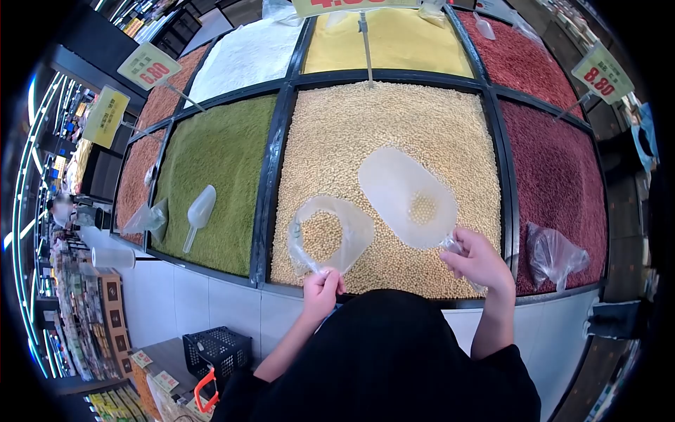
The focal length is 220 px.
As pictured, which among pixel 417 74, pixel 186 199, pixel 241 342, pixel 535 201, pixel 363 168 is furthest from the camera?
pixel 241 342

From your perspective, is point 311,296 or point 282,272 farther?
point 282,272

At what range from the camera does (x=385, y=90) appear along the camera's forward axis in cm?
64.9

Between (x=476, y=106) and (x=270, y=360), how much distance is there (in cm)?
101.0

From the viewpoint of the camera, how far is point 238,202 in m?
0.710

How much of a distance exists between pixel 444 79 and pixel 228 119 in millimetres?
891

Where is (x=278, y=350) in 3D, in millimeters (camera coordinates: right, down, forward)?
(-119, 272, 377)

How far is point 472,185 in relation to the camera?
1.865 ft

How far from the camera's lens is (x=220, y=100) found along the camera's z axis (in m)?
0.776

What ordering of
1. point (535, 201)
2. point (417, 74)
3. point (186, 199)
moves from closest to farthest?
point (535, 201) < point (417, 74) < point (186, 199)

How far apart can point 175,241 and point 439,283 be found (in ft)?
3.412

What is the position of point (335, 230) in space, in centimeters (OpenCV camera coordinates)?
(-0.3, 3.0, 59.0)

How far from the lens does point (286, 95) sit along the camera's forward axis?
72.1 cm

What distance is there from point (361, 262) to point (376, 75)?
25.74 inches

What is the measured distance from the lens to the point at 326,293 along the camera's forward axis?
1.265 ft

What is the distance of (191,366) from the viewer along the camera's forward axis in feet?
3.485

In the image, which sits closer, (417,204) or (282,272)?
(417,204)

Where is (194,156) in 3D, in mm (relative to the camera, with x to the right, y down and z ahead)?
(-556, -244, 690)

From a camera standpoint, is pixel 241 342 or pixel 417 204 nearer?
pixel 417 204

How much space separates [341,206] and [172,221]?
0.771 metres

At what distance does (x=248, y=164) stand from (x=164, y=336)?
2245 millimetres

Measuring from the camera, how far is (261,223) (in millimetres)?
666

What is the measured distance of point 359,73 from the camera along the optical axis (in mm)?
666
